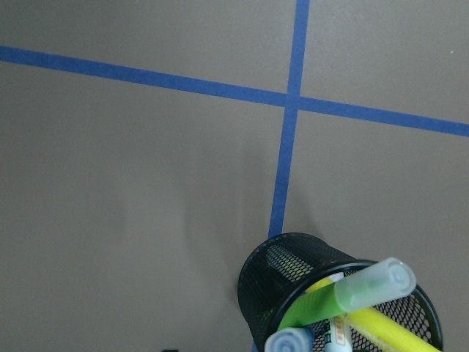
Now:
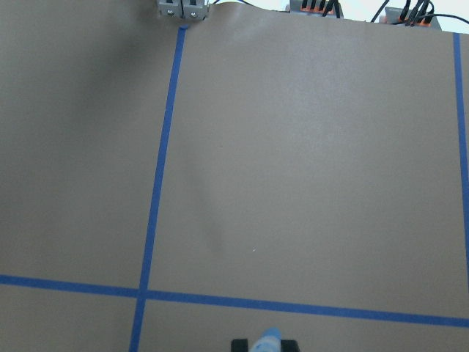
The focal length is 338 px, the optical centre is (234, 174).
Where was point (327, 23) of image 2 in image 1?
out of view
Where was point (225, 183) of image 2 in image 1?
out of view
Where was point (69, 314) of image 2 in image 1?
[180, 127]
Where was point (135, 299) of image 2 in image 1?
[283, 107]
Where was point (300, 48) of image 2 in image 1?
out of view
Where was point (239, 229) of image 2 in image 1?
[433, 19]
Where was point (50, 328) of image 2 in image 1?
[151, 146]
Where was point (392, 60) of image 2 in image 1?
out of view
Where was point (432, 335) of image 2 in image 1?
out of view
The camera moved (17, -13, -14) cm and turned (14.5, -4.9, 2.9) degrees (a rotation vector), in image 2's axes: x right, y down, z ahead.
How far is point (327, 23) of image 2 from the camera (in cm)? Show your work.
Same point in image 1: out of view, so can't triangulate
Depth: about 49.4 cm
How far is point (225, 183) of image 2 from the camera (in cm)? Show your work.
Same point in image 1: out of view, so can't triangulate
Depth: about 43.0 cm
